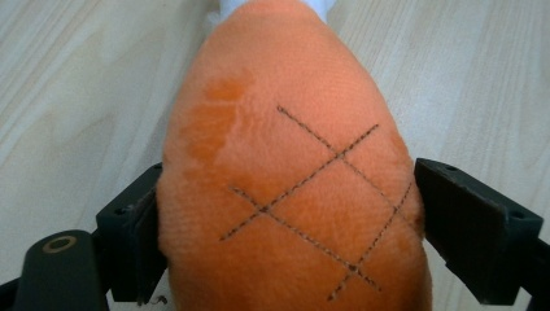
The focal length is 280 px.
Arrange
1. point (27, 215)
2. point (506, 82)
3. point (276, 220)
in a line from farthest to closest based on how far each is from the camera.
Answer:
1. point (506, 82)
2. point (27, 215)
3. point (276, 220)

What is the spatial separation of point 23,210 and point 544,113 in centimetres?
22.2

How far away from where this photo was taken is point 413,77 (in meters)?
0.12

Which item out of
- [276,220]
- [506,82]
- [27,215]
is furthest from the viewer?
[506,82]

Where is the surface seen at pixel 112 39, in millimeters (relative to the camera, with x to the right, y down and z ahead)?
(-68, -48, 117)

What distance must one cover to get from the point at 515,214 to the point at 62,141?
0.15 m

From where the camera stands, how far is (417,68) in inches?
4.95

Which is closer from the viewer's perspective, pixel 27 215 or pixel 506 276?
pixel 506 276

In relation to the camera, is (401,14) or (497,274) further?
(401,14)

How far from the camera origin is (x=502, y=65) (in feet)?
0.42

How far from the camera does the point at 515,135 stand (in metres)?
0.12

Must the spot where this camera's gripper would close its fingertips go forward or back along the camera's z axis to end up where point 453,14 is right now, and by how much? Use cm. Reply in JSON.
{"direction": "forward", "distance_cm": 1.9}

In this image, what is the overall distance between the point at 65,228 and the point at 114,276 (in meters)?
0.06

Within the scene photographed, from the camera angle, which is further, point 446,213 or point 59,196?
point 59,196

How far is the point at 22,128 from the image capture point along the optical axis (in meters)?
0.11

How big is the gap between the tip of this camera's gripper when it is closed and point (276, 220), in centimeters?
5.3

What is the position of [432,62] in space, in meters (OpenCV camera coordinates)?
(0.072, -0.042, 0.127)

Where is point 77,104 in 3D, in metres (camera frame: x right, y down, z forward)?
(-0.079, -0.020, 0.112)

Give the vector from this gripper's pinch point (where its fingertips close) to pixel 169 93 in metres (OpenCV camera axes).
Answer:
(-0.054, -0.032, 0.003)

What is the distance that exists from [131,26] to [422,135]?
0.13 m

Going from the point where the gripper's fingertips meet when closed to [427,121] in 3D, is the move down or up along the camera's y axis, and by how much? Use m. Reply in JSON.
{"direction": "up", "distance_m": 0.021}

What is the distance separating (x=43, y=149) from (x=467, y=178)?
147 mm

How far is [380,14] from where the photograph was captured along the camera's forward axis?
12.8cm

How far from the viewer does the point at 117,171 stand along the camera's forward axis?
109 mm

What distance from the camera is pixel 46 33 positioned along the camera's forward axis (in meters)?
0.12

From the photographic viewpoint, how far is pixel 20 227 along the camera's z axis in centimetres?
10.4

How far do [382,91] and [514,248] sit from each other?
0.08 m
